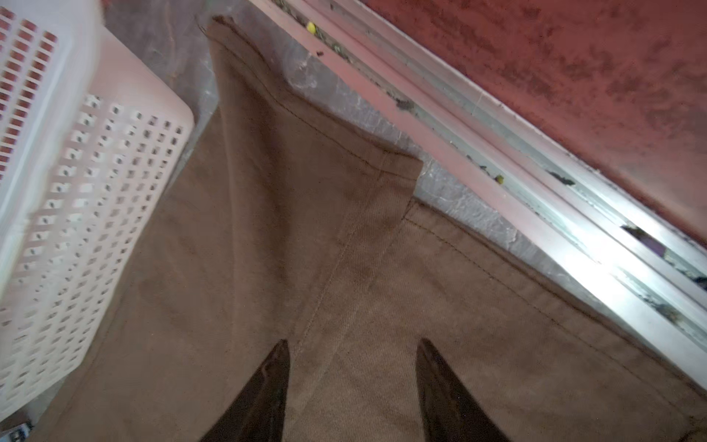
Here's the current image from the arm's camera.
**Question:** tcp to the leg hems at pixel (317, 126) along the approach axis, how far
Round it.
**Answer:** Roughly 15 centimeters.

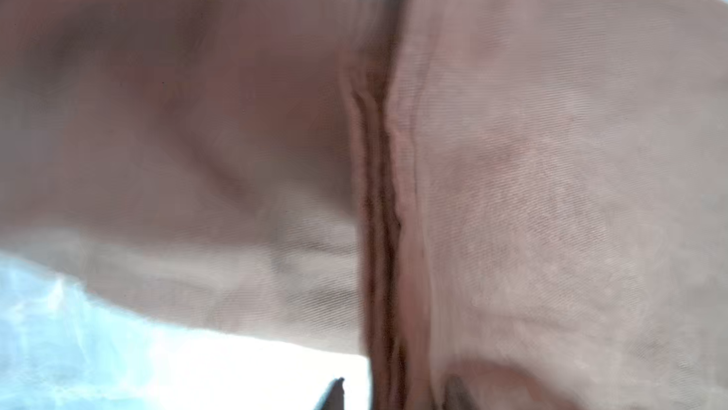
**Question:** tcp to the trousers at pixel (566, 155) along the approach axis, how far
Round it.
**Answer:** Roughly 10 centimeters.

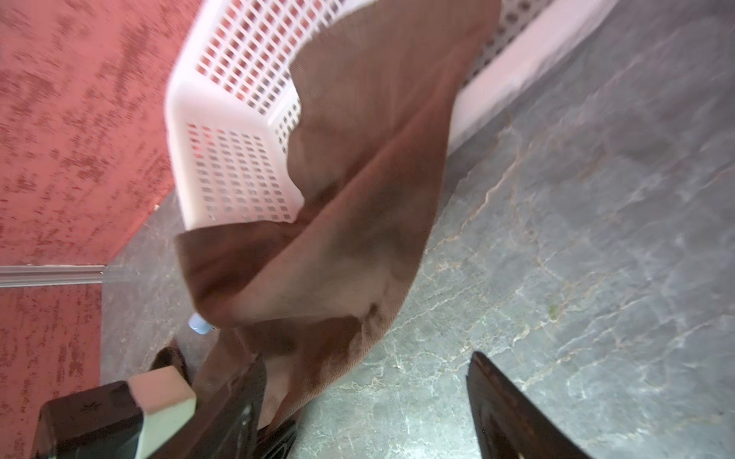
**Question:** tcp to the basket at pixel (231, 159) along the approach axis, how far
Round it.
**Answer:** Roughly 22 centimeters.

